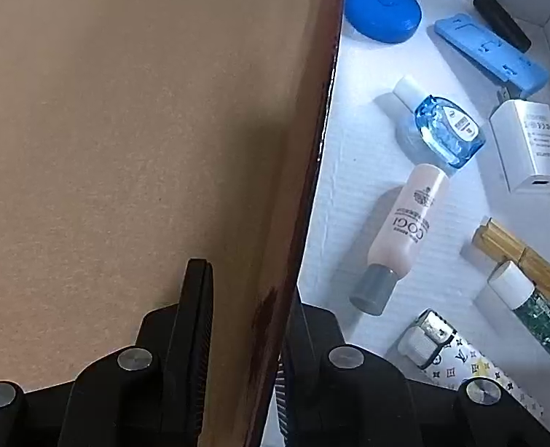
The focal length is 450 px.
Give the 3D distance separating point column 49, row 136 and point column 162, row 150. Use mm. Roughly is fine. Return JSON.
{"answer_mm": 58}
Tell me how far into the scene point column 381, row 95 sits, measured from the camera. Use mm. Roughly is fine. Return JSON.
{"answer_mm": 231}
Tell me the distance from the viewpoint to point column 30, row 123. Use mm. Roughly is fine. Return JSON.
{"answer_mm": 195}
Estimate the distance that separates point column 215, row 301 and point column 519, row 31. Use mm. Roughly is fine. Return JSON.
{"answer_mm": 259}
